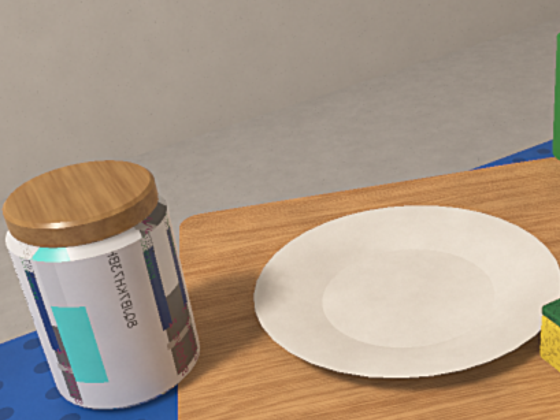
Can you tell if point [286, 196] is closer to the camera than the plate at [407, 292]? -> no
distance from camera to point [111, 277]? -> 44.5 centimetres
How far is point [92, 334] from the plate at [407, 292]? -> 21.1 centimetres
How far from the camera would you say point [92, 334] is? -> 45.9 centimetres
